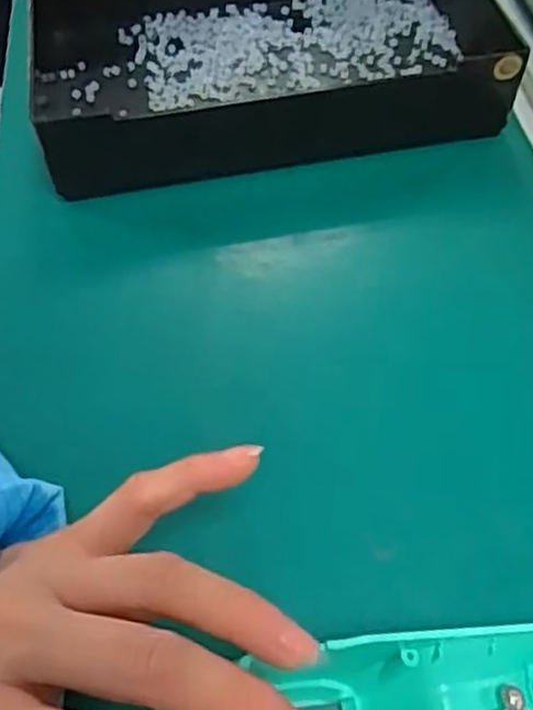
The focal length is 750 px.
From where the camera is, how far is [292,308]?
371 millimetres

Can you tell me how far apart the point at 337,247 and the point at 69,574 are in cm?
21.8

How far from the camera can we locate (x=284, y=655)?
212 mm

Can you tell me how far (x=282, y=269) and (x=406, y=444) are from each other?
0.356 ft

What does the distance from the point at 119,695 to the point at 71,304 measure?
0.227m

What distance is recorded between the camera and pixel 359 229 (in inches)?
15.19

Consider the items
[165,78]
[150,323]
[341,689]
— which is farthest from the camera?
[165,78]

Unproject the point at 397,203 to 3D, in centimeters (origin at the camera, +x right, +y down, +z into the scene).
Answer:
(7.0, -8.1, 39.4)

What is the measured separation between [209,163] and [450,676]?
267 millimetres

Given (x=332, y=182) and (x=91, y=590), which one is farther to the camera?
(x=332, y=182)

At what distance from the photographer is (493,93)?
0.393 metres

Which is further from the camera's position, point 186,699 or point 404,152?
point 404,152

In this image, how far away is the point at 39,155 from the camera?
371 mm

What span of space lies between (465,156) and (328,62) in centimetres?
10.8

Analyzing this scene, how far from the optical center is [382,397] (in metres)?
0.343

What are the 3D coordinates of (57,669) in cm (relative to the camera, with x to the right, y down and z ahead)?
(-5.3, 8.0, 20.0)

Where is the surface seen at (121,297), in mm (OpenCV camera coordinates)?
(-75, -30, 387)

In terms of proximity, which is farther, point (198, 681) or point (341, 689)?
point (341, 689)

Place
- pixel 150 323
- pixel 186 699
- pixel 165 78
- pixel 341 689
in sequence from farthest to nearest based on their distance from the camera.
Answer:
1. pixel 165 78
2. pixel 150 323
3. pixel 341 689
4. pixel 186 699

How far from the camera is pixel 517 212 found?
38.4 cm

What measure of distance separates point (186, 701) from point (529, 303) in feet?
0.785

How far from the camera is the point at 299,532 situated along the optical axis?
0.309m

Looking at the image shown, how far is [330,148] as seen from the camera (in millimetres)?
396
